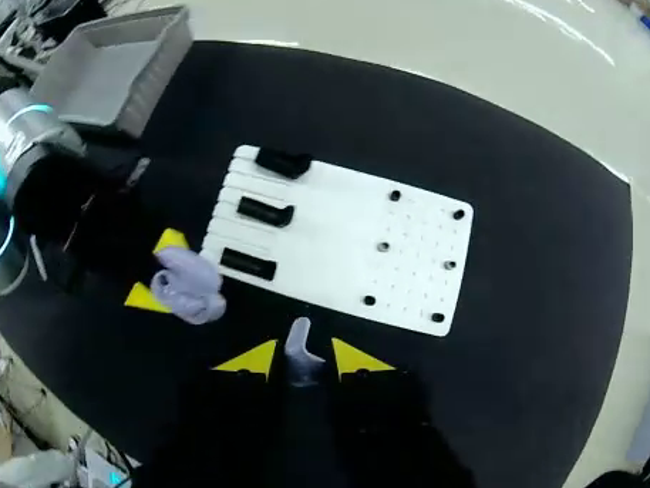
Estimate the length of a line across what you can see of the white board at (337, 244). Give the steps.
Real size ≈ 15.4 cm
Edges: (321, 305), (357, 173)
Size in pixels = sqrt((357 - 321)^2 + (305 - 173)^2) = 137 px
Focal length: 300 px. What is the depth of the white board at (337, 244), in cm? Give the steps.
Depth = focal length * real size / size in pixels = 300 * 15.4 / 137 = 33.7 cm
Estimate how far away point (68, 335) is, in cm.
32.5
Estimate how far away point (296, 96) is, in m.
0.375
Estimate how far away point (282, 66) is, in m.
0.389
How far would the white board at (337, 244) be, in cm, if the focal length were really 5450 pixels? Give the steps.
Depth = focal length * real size / size in pixels = 5450 * 15.4 / 137 = 612.6 cm
